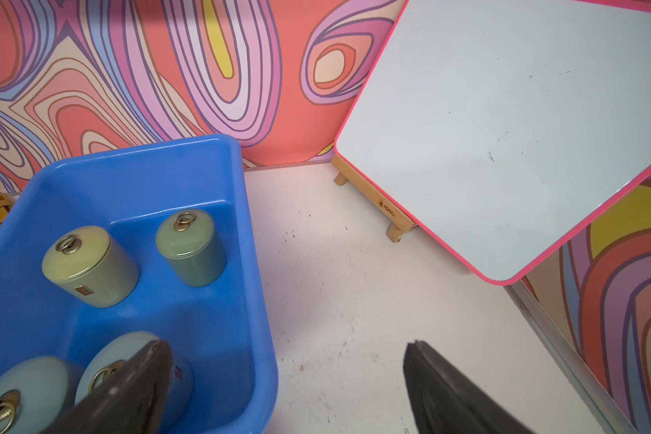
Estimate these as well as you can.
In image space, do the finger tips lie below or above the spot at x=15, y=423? above
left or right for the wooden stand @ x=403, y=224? right
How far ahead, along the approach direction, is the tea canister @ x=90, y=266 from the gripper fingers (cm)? 18.8 centimetres
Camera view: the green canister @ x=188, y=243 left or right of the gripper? left
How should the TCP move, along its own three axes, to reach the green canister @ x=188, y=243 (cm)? 14.0 centimetres left; 8.7 centimetres down; 21.2 centimetres forward
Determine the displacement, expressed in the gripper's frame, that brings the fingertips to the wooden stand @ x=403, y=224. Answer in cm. 17.4 centimetres right; 9.5 centimetres down; 28.1 centimetres forward
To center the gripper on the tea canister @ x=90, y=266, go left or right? left
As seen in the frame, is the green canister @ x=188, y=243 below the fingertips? no
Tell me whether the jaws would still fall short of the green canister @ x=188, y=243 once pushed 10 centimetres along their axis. yes
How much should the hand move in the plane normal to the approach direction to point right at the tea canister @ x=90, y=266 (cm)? 26.2 centimetres left; 10.5 centimetres down
